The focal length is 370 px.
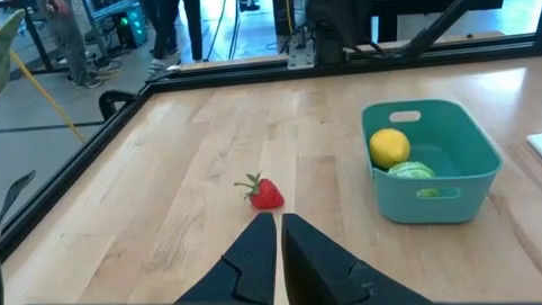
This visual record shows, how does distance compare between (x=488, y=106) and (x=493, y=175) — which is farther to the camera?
(x=488, y=106)

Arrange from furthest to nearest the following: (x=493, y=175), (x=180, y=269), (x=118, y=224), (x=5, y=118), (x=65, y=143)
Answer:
(x=5, y=118) → (x=65, y=143) → (x=118, y=224) → (x=180, y=269) → (x=493, y=175)

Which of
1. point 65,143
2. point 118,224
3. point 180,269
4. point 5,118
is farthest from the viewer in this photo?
point 5,118

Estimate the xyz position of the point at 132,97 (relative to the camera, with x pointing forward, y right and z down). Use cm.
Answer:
(66.3, -25.8, -10.2)

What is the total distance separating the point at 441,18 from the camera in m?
0.645

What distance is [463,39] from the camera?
71.8cm

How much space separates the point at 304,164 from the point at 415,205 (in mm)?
161

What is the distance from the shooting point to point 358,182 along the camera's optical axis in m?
0.404

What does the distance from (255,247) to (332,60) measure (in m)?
0.652

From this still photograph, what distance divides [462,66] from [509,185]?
0.342 meters

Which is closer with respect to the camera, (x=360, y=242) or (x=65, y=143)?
(x=360, y=242)

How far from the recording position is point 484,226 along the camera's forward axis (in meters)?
0.328

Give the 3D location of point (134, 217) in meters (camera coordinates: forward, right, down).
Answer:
(0.394, -0.153, 0.073)

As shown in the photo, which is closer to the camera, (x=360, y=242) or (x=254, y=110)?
(x=360, y=242)

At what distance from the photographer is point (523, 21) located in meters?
0.760

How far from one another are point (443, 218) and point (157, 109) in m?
0.511

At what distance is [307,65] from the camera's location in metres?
0.697

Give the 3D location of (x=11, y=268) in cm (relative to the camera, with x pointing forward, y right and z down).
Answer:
(34.3, -26.2, 11.7)

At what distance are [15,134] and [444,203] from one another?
3.243m

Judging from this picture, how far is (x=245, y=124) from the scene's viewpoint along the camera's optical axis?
0.565 m

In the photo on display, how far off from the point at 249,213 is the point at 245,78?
390 millimetres

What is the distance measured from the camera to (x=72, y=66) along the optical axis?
11.274 feet

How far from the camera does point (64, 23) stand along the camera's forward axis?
3.302 m
